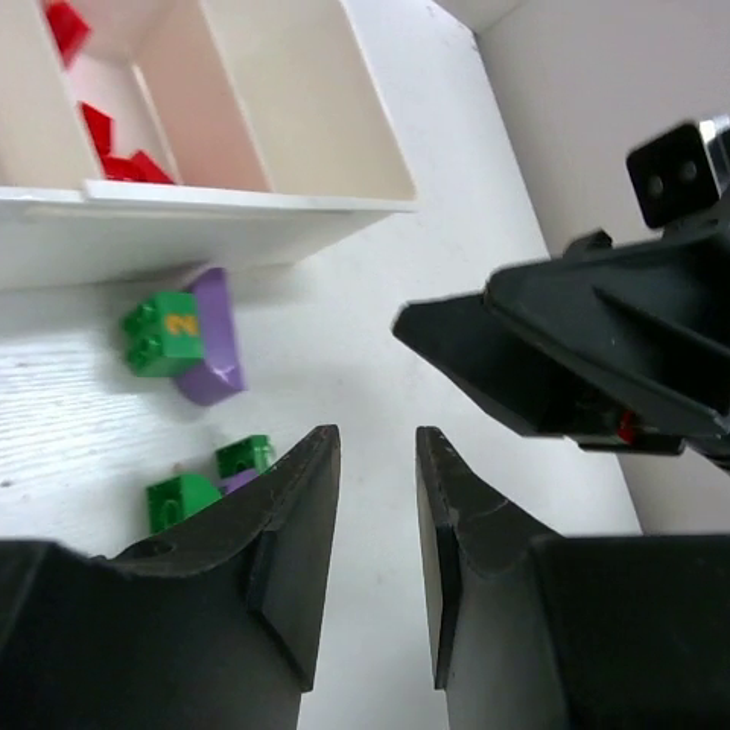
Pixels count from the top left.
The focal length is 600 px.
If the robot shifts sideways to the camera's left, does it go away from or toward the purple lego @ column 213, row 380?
toward

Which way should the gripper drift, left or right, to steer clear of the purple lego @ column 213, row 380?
right

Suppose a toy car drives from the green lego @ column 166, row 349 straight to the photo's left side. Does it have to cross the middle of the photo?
no

